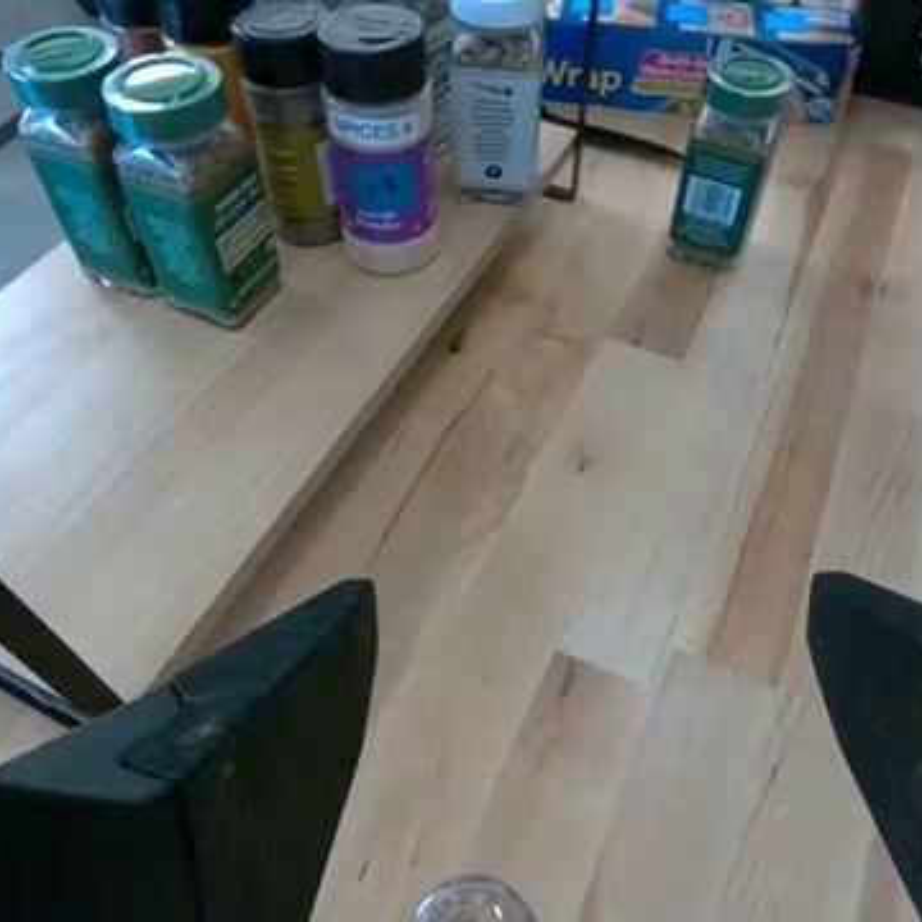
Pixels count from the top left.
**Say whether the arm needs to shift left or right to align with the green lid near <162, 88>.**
left

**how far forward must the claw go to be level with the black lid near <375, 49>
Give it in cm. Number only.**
26.5

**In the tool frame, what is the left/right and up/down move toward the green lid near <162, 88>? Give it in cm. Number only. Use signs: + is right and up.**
-14.2, 8.4

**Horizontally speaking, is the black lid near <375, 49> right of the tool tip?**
nope

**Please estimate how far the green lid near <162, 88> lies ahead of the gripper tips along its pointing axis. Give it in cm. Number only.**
24.5

